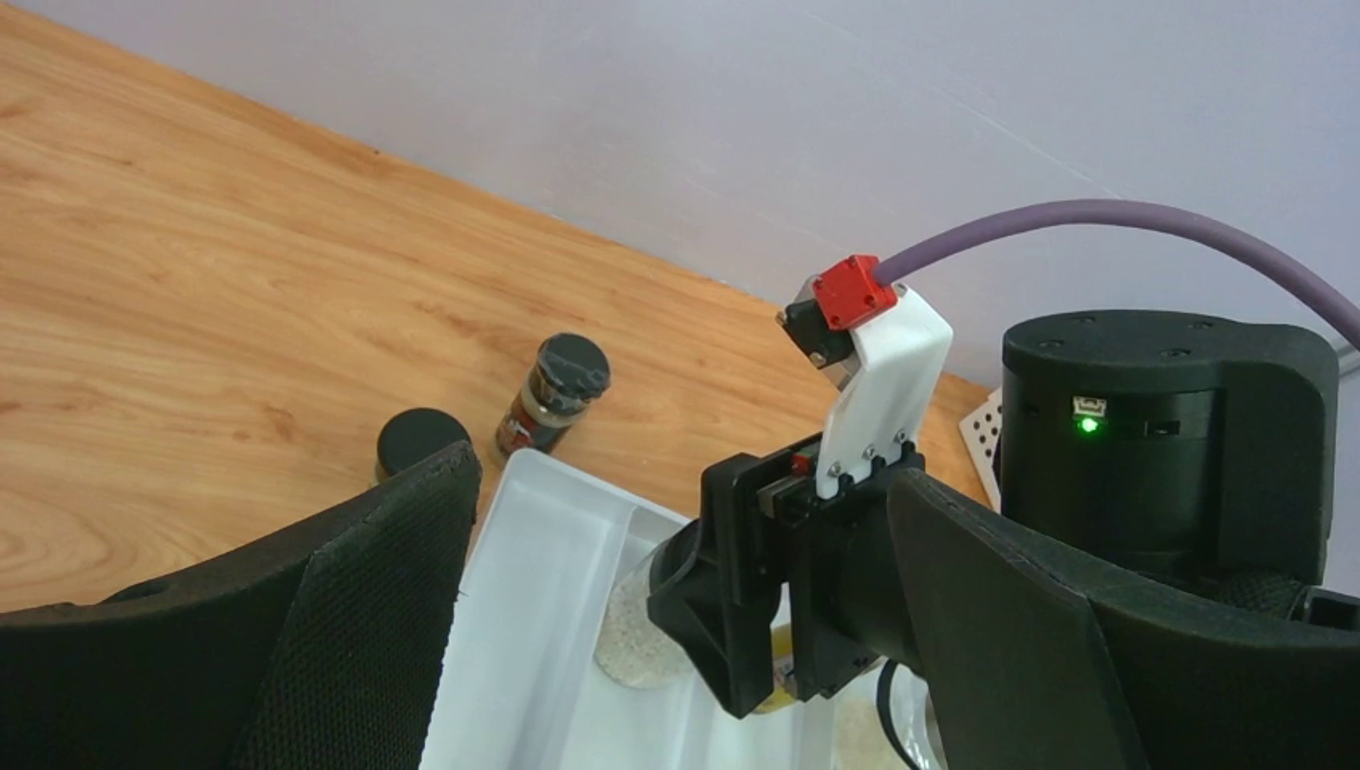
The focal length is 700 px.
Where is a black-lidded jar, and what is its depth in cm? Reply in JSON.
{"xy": [568, 376], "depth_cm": 36.2}
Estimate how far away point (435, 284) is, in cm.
48.1
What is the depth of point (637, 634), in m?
0.365
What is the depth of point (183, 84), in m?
0.465
